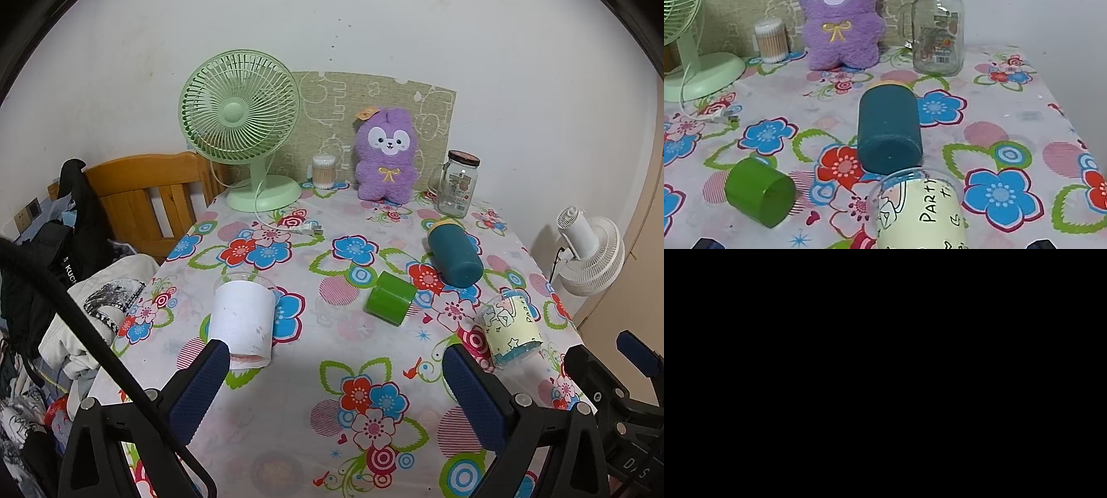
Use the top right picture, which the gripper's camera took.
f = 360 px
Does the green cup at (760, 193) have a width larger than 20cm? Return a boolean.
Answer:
false
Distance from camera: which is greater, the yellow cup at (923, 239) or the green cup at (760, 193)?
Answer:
the green cup
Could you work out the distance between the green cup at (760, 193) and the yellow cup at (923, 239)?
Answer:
14.9cm
